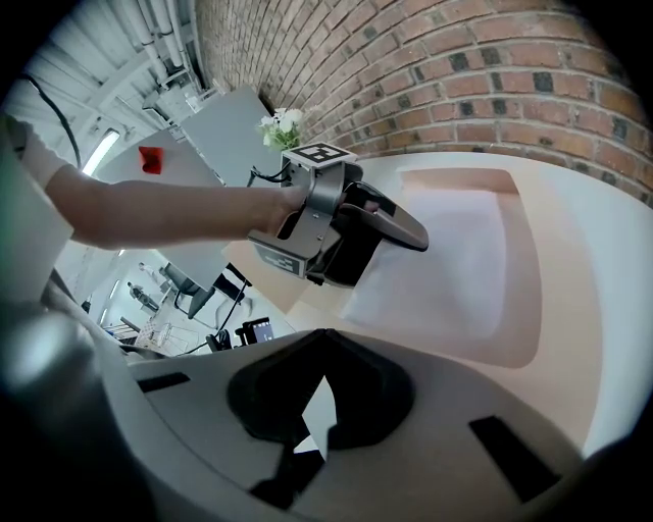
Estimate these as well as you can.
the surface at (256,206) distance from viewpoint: 0.14 m
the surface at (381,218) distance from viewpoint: 0.14 m
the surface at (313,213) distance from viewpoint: 0.14 m
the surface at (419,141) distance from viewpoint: 0.38 m
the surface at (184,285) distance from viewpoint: 1.56 m
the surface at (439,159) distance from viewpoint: 0.32 m
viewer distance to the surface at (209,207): 0.12 m
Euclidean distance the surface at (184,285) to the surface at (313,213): 2.36 m
